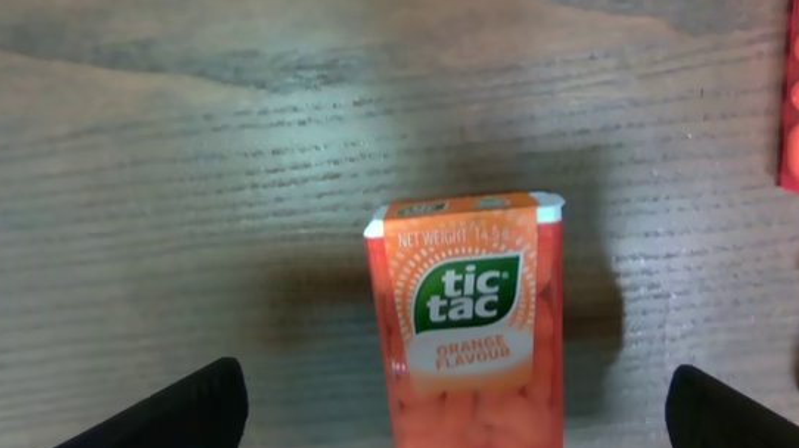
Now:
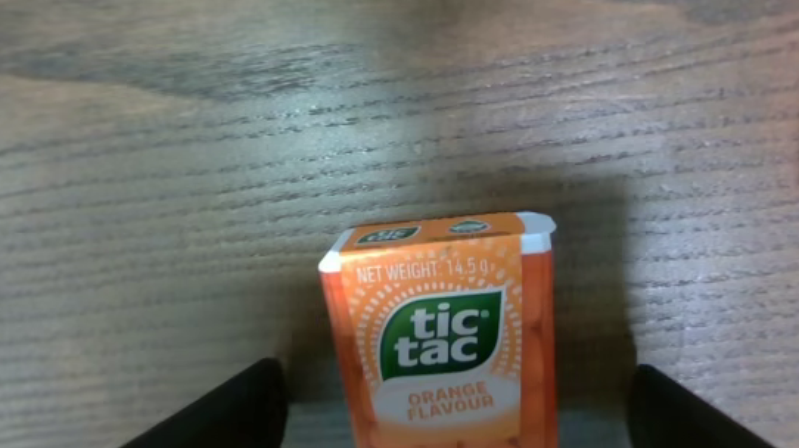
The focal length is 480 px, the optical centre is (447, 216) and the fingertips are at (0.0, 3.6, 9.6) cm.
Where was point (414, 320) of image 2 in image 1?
[445, 280]
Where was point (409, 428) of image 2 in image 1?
[437, 375]
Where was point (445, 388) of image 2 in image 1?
[468, 341]
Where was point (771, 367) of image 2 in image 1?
[744, 331]
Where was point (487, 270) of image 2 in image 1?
[508, 237]
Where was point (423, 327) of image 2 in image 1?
[452, 287]
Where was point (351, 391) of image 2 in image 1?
[387, 343]
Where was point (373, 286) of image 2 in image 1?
[411, 250]
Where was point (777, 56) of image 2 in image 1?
[748, 63]
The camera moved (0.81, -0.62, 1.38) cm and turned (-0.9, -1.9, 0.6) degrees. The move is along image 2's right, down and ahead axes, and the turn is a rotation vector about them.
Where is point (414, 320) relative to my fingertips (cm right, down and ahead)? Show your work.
Same point in image 1: (445, 280)
Lens distortion: small
Corrected for the turn = (445, 280) rotated by (0.9, 1.9, -0.6) degrees = (462, 272)
Disparity in x = 462 - 414 = 48 px
Pixels from centre = 462 - 447 = 15 px
Depth = (focal length · move right - pixels from centre · move ahead) / disparity = (480 · 0.81 - 15 · 1.38) / 48 = (388.8 - 20.7) / 48 = 368.1 / 48 = 7.7 cm
Right of the camera = (x - centre x) · depth / focal length = (414 - 447) · 7.7 / 480 = -0.5 cm
Down from the camera = (y - centre y) · depth / focal length = (320 - 216) · 7.7 / 480 = 1.7 cm
From the fingertips = (right, down, depth) - fingertips = (-0.5, 1.7, 7.7) - (0.0, 3.6, 9.6) = (-0.5, -1.9, -1.9) cm
Between the fingers? no
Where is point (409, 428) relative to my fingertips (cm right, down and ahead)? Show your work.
Same point in image 1: (437, 375)
Lens distortion: small
Corrected for the turn = (437, 375) rotated by (0.9, 1.9, -0.6) degrees = (455, 367)
Disparity in y = 367 - 428 = -61 px
Pixels from centre = 367 - 216 = 151 px
Depth = (focal length · move down - pixels from centre · move ahead) / disparity = (480 · (-0.62) - 151 · 1.38) / (-61) = (-297.6 - 208.38) / (-61) = -505.98 / (-61) = 8.3 cm
Right of the camera = (x - centre x) · depth / focal length = (409 - 447) · 8.3 / 480 = -0.7 cm
Down from the camera = (y - centre y) · depth / focal length = (428 - 216) · 8.3 / 480 = 3.7 cm
From the fingertips = (right, down, depth) - fingertips = (-0.7, 3.7, 8.3) - (0.0, 3.6, 9.6) = (-0.7, 0.1, -1.3) cm
Between the fingers? yes
